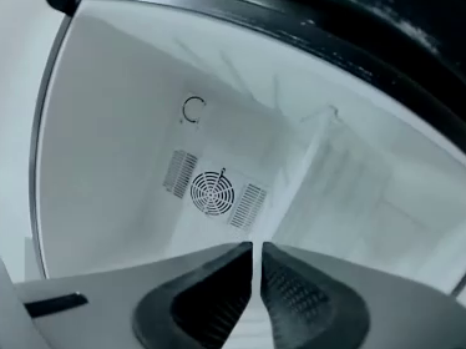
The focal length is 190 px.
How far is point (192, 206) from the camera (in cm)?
32.4
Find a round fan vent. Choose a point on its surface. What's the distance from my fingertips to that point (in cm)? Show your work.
Where the fingertips would meet: pixel (241, 243), depth ≈ 10.7 cm
Round fan vent: pixel (211, 188), depth ≈ 31.8 cm
Ahead = object depth - fingertip depth = 31.8 - 10.7 = 21.1 cm
Right of the fingertips ≈ -6.5 cm
Down from the fingertips ≈ 0.6 cm
Distance = sqrt(ahead^2 + right^2 + down^2) = sqrt(21.1^2 + (-6.5)^2 + 0.6^2) = 22.1 cm
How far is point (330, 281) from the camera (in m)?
0.065
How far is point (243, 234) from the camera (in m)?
0.320
